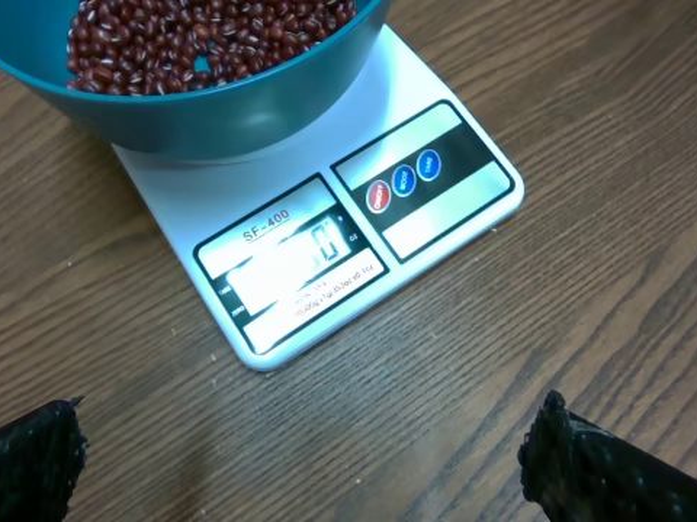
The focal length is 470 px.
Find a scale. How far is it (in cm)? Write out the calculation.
Location: (305, 224)
Edges: (184, 266), (455, 97)
Span in the image = √((455 − 184)² + (266 − 97)²) = 319 px
Actual span ≈ 15.0 cm
Depth = focal length × actual span / span in the image = 470 × 15.0 / 319 = 22.1 cm
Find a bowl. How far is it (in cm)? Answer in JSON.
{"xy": [218, 122], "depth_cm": 15.2}
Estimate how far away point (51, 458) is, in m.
0.086
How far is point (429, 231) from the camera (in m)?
0.210
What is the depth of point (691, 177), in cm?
22.9
